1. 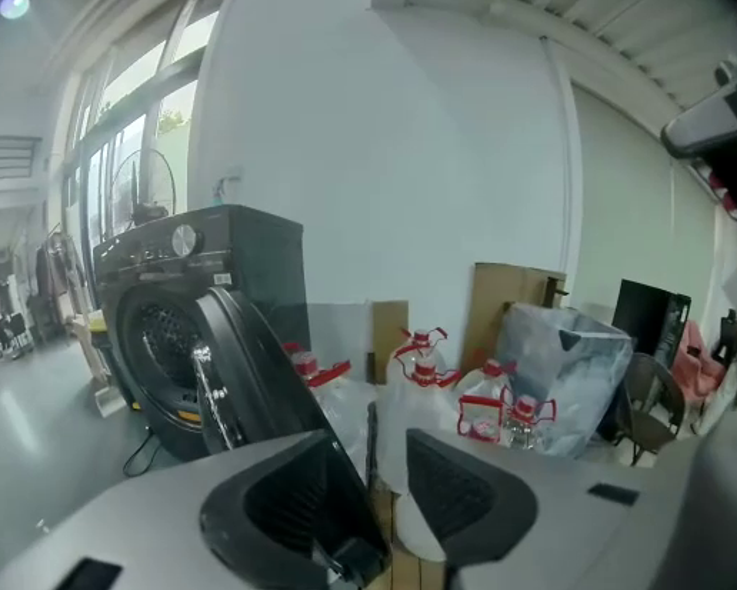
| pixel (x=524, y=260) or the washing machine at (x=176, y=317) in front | washing machine at (x=176, y=317) |
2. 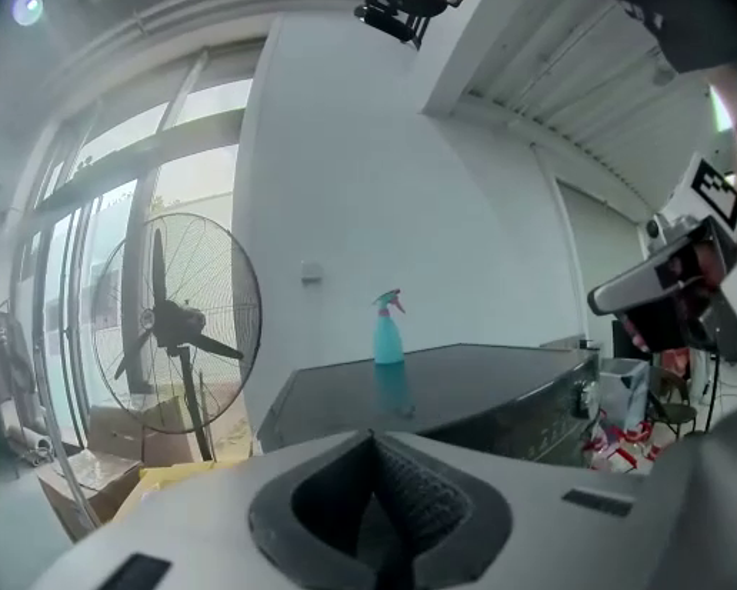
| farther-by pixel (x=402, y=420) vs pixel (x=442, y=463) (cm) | 13 |
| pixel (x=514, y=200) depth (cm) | 136 |
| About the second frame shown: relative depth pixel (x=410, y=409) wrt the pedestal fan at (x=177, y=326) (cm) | -39 |
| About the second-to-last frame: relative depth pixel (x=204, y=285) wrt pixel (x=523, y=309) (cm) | -60 |
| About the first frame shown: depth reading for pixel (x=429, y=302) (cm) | 118 |
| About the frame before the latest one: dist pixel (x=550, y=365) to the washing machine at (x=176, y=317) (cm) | 127 |
